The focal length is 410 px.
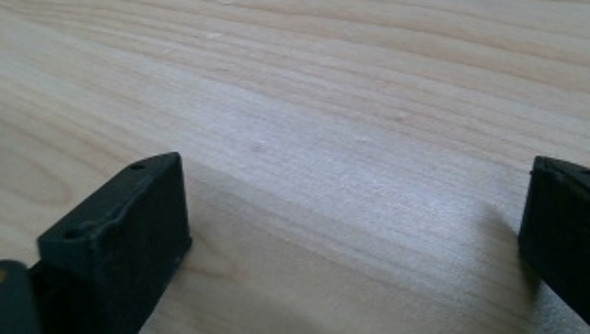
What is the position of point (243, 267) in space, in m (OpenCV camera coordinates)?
(-0.012, 0.024, 0.098)

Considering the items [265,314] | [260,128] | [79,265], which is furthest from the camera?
[260,128]

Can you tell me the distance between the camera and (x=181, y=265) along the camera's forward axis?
0.099m

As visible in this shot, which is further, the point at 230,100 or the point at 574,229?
the point at 230,100

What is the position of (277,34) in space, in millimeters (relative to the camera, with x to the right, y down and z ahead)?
(-6, -42, 130)

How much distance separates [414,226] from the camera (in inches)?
3.95

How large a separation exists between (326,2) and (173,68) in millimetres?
54

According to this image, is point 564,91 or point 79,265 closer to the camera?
point 79,265

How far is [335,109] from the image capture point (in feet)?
0.382

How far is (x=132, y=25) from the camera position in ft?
0.443

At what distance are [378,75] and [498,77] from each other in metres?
0.036

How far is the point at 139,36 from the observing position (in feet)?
0.435

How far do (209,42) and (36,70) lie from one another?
0.174ft

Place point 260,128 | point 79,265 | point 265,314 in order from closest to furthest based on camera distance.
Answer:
point 79,265 < point 265,314 < point 260,128

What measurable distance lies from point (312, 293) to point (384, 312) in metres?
0.017

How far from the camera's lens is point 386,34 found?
0.128 metres

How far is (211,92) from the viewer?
12.1 centimetres

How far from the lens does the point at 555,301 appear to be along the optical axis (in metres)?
0.090

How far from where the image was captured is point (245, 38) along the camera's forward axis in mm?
130

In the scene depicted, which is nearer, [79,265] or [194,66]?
[79,265]

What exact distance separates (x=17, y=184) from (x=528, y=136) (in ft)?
0.455

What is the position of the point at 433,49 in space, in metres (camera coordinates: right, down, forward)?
(0.043, -0.037, 0.124)

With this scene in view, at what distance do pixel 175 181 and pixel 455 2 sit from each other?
0.356 feet
